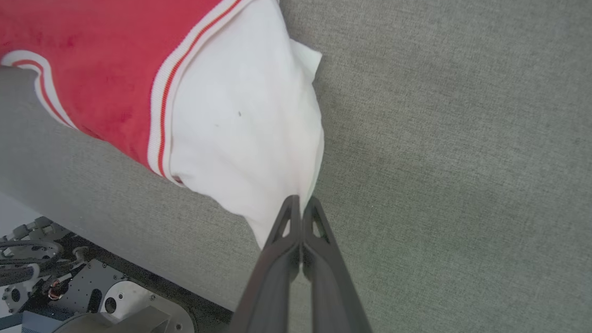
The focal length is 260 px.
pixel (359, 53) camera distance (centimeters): 16.0
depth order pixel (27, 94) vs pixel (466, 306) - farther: pixel (27, 94)
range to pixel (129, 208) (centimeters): 19.4
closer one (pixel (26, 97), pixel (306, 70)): pixel (306, 70)
